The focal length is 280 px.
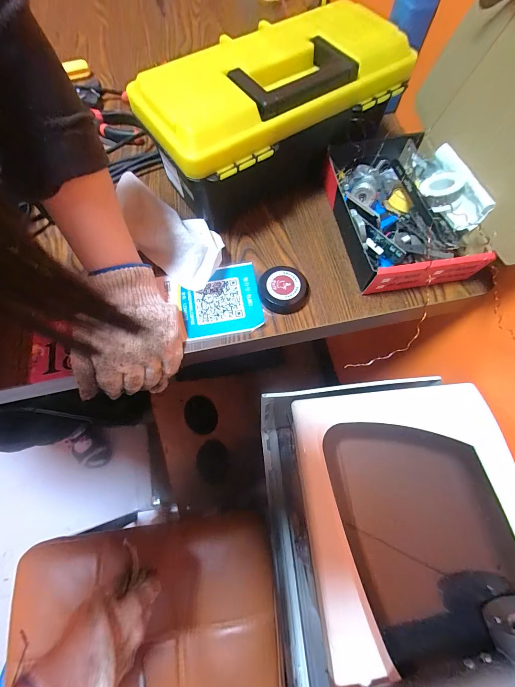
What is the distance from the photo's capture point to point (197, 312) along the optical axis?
328mm

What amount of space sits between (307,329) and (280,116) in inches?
8.28

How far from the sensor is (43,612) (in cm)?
44.1

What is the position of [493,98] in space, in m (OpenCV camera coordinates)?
(0.257, -0.267, 0.310)

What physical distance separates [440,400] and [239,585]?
0.451 m

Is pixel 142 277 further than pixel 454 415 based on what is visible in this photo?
No

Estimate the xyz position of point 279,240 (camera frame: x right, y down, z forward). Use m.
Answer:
(0.028, -0.131, 0.361)

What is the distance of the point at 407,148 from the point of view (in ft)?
1.109

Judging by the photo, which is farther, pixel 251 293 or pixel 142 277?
pixel 251 293

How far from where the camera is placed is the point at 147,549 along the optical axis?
20.18 inches

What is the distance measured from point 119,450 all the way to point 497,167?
3.660ft

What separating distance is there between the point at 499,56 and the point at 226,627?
802 mm

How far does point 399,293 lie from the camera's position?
0.329 meters

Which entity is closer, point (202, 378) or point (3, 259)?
point (3, 259)

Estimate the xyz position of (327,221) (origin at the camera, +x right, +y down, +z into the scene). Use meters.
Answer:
(0.089, -0.157, 0.365)

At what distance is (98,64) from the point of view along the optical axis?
0.667 metres

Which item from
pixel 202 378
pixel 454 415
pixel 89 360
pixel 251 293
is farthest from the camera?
pixel 202 378

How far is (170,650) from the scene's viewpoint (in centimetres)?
44.8

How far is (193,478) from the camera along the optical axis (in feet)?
2.464

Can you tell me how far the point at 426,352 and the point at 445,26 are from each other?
1.364 feet

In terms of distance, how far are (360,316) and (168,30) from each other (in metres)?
1.087

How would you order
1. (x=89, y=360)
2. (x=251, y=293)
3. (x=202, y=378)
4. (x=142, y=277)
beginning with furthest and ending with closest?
(x=202, y=378), (x=251, y=293), (x=142, y=277), (x=89, y=360)

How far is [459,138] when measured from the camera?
1.168ft
